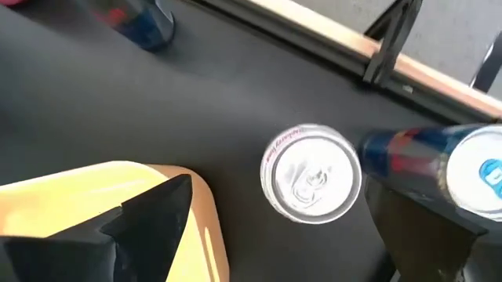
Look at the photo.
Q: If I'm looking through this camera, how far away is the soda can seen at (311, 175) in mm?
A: 150
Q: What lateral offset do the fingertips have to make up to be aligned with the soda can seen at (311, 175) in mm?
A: right: 23
